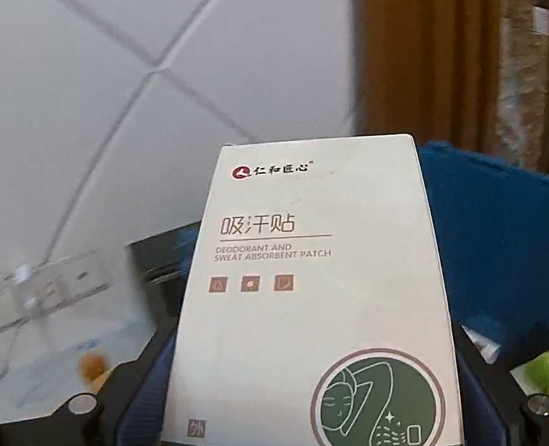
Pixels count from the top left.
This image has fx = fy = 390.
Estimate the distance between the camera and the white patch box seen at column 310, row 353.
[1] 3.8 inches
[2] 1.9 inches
[1] 3.8 inches
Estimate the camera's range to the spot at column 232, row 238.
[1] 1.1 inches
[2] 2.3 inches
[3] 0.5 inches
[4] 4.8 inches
[4] 4.8 inches
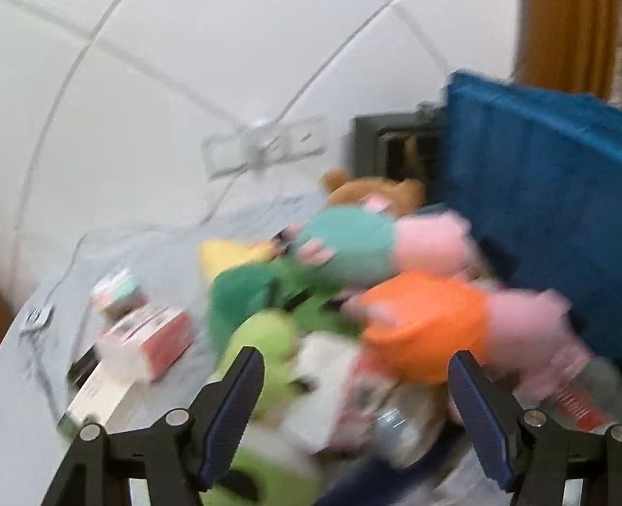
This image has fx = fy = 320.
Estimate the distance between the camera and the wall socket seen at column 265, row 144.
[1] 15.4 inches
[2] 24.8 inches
[2] 24.8 inches
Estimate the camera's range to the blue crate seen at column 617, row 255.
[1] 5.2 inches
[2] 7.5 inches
[2] 7.5 inches
